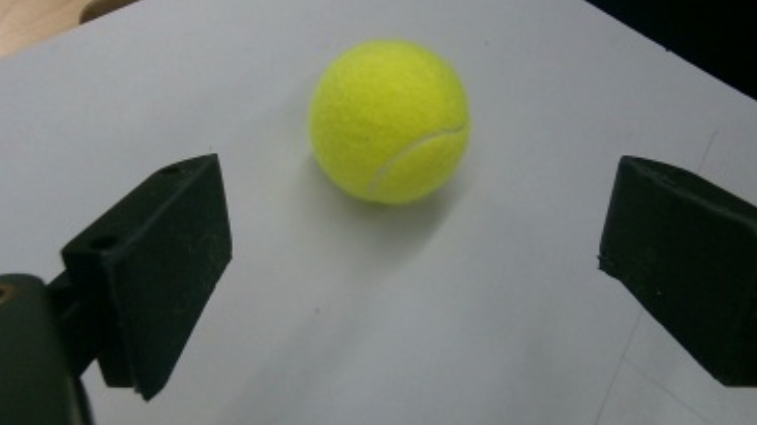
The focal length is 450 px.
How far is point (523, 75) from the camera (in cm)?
28.0
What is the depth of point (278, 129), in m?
0.216
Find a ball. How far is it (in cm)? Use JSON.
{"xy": [390, 121], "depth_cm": 15.9}
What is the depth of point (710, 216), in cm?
7.2
